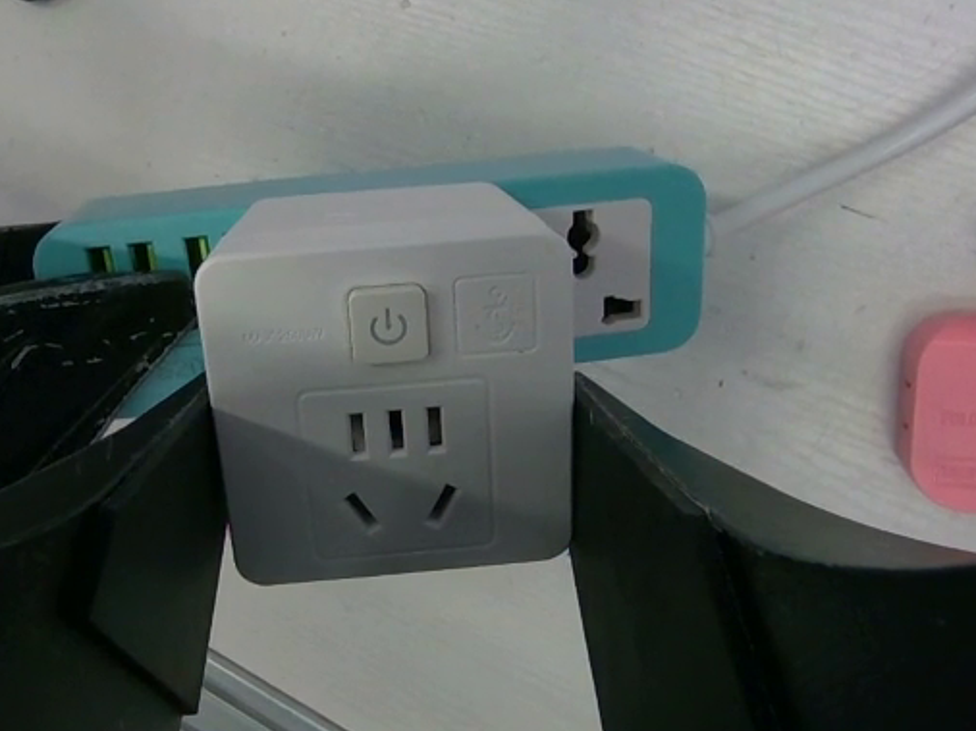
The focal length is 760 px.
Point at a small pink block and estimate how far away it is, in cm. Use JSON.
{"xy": [953, 411], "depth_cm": 21.2}
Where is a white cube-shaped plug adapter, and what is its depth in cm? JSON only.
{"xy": [371, 257], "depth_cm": 11.5}
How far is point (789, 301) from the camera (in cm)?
23.5
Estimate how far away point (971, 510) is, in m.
0.21
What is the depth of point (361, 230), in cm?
12.6
